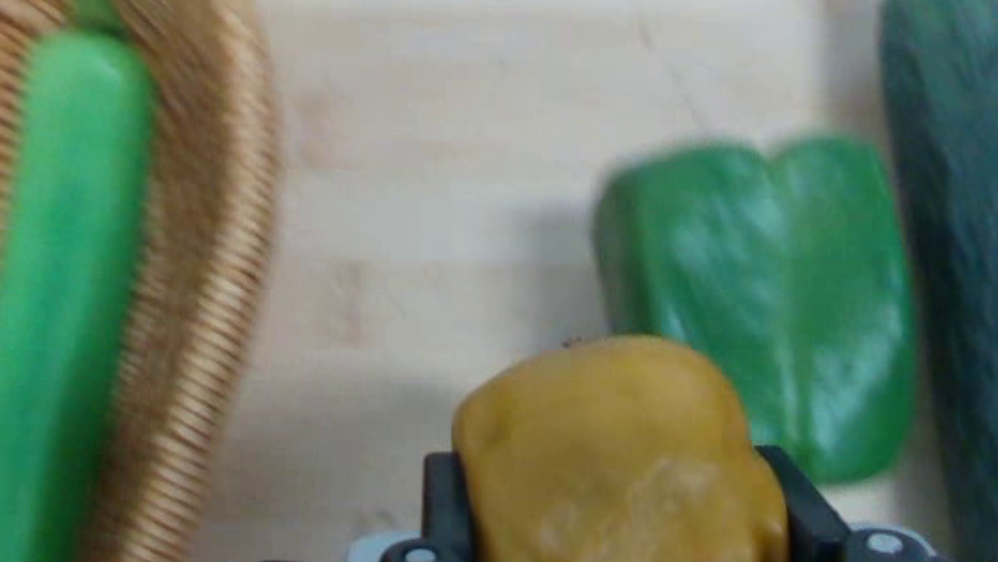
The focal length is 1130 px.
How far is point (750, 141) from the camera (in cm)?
31.2
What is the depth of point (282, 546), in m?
0.302
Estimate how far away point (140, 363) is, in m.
0.300
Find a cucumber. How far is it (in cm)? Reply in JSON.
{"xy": [950, 31], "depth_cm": 28.1}
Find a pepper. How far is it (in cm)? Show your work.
Position in the image: (741, 256)
Edge pixels: (614, 328), (909, 301)
Size in the image = √((909 - 614)² + (328 - 301)²) = 296 px
True size ≈ 6.2 cm
Distance = focal length · true size / size in the image = 1130 · 6.2 / 296 = 23.7 cm
